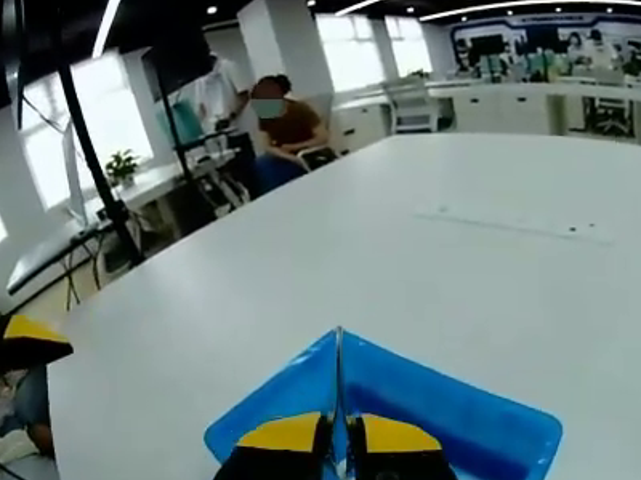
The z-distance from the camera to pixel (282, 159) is 2122 millimetres.
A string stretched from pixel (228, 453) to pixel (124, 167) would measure 3054 millimetres.
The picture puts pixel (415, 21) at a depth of 5474 millimetres.
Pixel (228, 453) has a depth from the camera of 161 millimetres.
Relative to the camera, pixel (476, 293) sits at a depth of 301 millimetres.
